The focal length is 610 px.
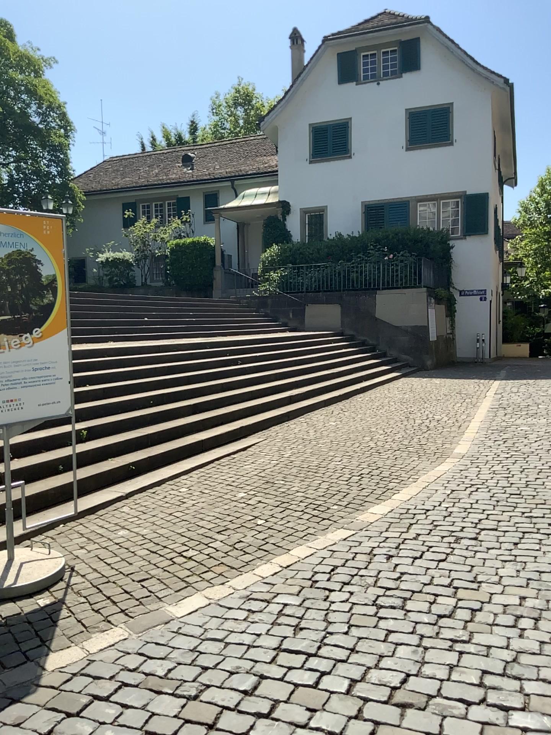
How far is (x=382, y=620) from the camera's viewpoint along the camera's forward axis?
318cm

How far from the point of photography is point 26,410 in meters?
3.89

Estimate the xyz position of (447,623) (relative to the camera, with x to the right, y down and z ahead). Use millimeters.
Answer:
(867, 1305, 3102)

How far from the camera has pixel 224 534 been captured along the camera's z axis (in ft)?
14.5

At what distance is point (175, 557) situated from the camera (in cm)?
409

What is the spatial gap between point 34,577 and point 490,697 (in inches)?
103

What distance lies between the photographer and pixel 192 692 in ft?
8.57

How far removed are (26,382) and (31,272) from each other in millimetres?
690

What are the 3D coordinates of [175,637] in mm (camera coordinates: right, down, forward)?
(-516, 1382, 3111)

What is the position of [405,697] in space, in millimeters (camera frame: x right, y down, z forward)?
(528, 1370, 2525)

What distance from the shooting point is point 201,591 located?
3.66 m

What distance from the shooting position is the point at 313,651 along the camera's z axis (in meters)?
2.89

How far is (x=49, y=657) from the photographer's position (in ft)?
9.72

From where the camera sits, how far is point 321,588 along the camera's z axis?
3.60 m
